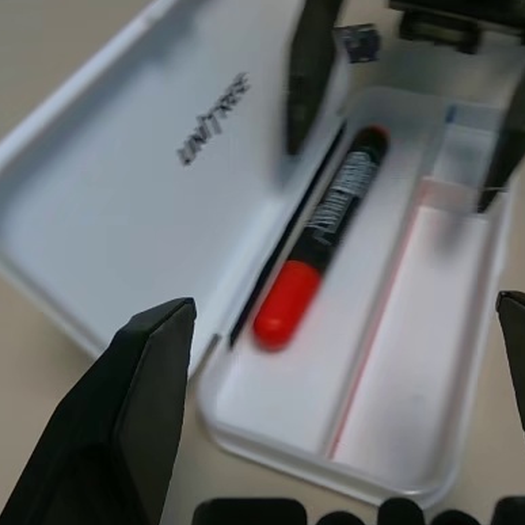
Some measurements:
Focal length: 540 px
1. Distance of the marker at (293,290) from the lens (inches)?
About 7.8 in.
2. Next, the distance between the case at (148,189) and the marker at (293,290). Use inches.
That's roughly 2.4 in.
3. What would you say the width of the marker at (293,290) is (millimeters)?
My estimate is 15 mm.
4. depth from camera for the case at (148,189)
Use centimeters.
Approximately 17.6 cm.
